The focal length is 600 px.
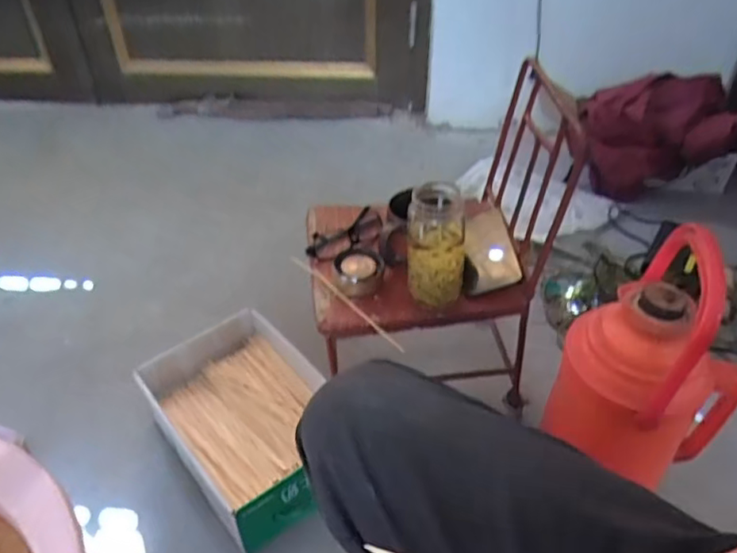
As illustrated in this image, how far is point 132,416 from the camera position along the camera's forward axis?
893mm

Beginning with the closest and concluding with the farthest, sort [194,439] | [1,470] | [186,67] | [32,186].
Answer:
[1,470]
[194,439]
[32,186]
[186,67]

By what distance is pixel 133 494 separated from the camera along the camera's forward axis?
0.808 meters

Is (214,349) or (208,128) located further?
(208,128)

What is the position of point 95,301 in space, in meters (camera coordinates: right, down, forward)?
(-0.490, 0.046, 1.070)

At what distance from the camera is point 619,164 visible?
1333mm

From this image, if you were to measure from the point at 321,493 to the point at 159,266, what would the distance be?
0.807 metres

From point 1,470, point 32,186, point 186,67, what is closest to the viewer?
point 1,470

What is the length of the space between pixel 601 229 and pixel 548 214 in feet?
0.392

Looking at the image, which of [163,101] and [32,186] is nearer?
[32,186]

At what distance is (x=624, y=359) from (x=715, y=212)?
3.158 feet

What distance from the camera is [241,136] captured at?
1.456 metres

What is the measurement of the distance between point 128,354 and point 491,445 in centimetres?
75.5

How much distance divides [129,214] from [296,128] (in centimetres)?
44.9

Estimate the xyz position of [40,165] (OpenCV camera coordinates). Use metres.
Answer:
(-0.725, -0.246, 1.315)

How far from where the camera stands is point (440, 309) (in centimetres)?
75.3

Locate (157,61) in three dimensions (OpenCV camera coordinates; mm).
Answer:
(-506, -515, 1427)

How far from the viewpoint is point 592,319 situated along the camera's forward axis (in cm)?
67.7

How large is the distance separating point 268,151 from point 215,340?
0.678 meters

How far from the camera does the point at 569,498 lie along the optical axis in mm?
374

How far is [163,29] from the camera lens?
1416 millimetres

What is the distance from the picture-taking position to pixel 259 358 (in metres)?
0.909
